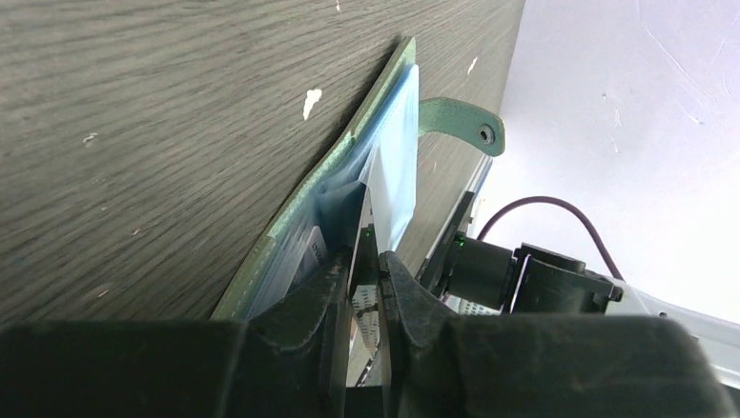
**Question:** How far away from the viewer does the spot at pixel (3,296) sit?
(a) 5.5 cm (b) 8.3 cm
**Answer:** a

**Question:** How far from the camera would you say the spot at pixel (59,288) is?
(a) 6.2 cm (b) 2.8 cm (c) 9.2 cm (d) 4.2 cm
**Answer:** a

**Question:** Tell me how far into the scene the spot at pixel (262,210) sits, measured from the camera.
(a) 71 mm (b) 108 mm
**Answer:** b

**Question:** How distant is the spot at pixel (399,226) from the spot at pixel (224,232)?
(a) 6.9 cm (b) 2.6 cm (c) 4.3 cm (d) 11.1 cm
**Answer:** d

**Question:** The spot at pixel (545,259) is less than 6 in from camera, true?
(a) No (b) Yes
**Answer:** a

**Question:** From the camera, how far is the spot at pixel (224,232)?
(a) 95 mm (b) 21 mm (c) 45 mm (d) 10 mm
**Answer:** a

